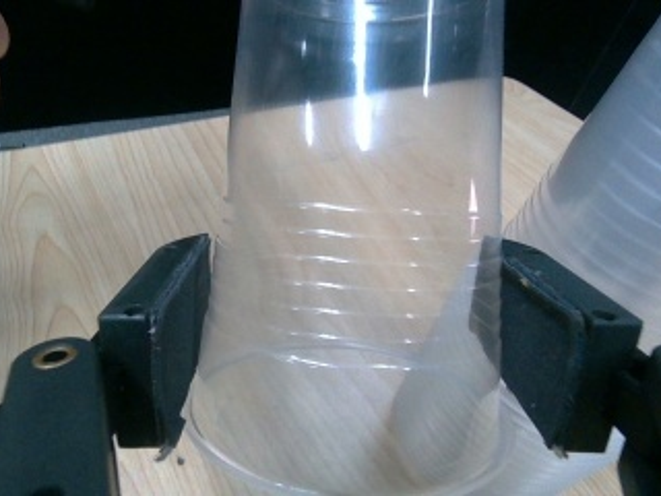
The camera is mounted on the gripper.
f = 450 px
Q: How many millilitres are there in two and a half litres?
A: There are 2,500 millilitres in two and a half litres.
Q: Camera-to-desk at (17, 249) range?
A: It's 0.240 metres away.
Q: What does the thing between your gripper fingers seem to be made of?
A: Clear plastic
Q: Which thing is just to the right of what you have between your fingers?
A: A stack of translucent cups
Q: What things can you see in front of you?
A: Clear cup, stacked cups, table, gripper fingers
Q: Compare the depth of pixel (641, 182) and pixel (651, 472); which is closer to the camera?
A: I'd say pixel (651, 472).
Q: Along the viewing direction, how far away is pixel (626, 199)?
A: Approximately 0.099 metres.
